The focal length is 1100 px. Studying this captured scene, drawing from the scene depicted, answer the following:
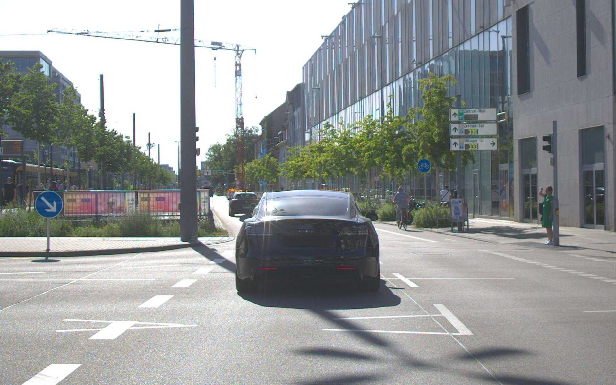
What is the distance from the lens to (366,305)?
44.6ft

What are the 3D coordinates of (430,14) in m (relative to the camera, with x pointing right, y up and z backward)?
(7.75, 10.74, -68.32)

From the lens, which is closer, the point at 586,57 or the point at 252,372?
the point at 252,372

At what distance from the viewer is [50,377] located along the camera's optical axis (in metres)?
8.51

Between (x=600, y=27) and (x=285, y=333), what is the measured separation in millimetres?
30222

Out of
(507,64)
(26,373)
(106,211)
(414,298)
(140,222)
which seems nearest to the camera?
(26,373)

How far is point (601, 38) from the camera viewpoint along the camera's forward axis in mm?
38322

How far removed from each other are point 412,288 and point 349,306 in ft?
9.69

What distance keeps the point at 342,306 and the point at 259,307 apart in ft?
3.34

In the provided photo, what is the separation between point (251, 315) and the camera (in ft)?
41.2

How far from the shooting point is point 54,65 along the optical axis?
46.1 metres

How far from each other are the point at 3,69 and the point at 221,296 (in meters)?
23.6

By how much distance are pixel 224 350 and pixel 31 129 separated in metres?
37.0

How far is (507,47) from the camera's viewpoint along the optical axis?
5099 cm

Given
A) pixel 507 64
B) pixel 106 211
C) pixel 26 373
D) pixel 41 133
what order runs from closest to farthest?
pixel 26 373, pixel 106 211, pixel 41 133, pixel 507 64

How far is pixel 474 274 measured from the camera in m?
19.1

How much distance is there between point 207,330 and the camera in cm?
1127

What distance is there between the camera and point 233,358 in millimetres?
9462

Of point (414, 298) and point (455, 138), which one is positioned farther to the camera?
point (455, 138)

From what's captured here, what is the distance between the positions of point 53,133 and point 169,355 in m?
37.5

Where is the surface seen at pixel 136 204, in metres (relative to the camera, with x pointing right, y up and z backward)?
(-5.79, -0.54, -37.57)

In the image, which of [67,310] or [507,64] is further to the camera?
[507,64]

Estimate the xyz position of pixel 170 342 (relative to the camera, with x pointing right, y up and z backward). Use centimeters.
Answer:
(-128, -146, -1044)
